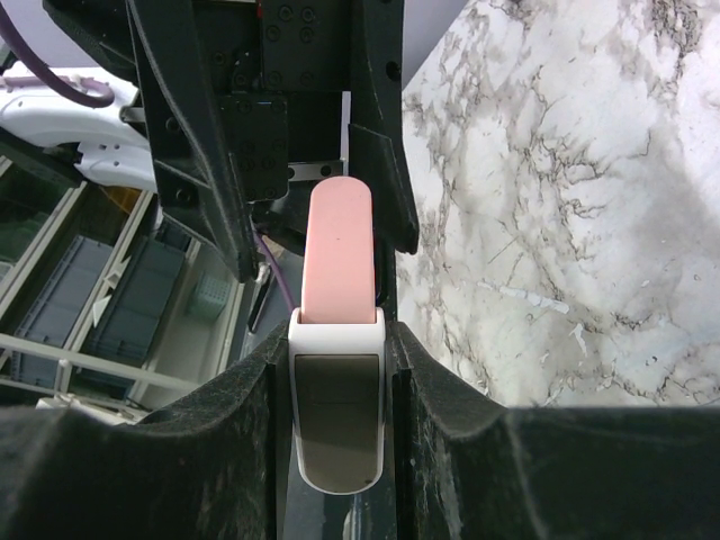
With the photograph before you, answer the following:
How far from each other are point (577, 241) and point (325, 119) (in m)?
0.17

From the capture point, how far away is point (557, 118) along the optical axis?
329 mm

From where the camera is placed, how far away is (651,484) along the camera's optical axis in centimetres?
3.1

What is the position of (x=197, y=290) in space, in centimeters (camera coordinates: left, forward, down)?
(90.2, 242.2, 10.3)

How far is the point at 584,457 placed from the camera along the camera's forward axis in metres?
0.03

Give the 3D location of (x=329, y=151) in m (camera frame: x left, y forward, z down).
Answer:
(0.017, 0.230, -0.063)

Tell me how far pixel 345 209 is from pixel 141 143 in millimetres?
282

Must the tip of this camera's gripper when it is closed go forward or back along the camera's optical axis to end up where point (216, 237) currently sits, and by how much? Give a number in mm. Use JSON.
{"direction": "forward", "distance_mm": 21}

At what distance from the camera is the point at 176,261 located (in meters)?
2.23

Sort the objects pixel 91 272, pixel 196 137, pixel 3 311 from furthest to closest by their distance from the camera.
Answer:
pixel 91 272 → pixel 3 311 → pixel 196 137

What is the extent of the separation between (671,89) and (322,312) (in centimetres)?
25.3

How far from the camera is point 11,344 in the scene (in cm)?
172.2

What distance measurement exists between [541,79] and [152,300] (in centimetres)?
204.9

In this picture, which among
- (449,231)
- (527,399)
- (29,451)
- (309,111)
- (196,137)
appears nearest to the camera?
(29,451)

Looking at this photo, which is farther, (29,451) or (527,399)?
(527,399)

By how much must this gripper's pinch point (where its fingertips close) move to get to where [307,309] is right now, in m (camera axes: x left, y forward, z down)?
(0.009, -0.020, -0.007)

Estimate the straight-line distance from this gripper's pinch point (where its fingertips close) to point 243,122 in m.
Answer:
0.10

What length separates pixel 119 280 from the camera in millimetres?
2017

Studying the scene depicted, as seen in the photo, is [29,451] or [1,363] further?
[1,363]

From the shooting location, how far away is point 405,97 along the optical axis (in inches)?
24.79

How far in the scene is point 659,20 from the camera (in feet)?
0.90

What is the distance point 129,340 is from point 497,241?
1969 mm

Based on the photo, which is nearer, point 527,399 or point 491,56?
point 527,399

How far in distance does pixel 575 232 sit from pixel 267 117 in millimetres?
199

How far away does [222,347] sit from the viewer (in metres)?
2.23

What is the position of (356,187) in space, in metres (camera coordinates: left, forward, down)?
(0.002, 0.159, -0.030)

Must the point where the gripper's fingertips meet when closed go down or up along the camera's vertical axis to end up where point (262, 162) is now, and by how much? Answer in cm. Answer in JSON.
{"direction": "up", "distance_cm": 6.8}
